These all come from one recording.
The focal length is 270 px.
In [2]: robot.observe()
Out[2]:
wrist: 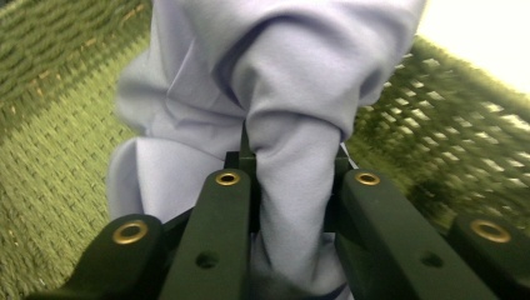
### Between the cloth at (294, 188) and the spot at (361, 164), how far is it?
15.8 cm.

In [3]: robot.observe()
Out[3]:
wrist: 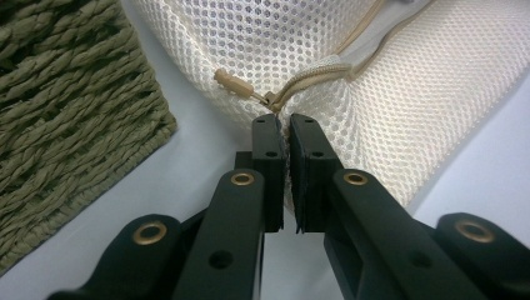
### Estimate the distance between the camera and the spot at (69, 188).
10.6 cm.

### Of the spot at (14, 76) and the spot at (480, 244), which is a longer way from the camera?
The spot at (14, 76).

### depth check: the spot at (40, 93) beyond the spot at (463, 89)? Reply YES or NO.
NO.

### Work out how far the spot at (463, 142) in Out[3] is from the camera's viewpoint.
14.5 cm.

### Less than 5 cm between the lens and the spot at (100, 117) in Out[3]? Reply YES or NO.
NO.

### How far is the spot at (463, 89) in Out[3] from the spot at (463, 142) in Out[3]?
3.4 cm.

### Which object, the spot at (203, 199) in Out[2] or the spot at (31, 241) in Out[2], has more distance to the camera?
The spot at (31, 241) in Out[2].

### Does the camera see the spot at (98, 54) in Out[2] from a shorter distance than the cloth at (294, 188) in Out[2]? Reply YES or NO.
NO.

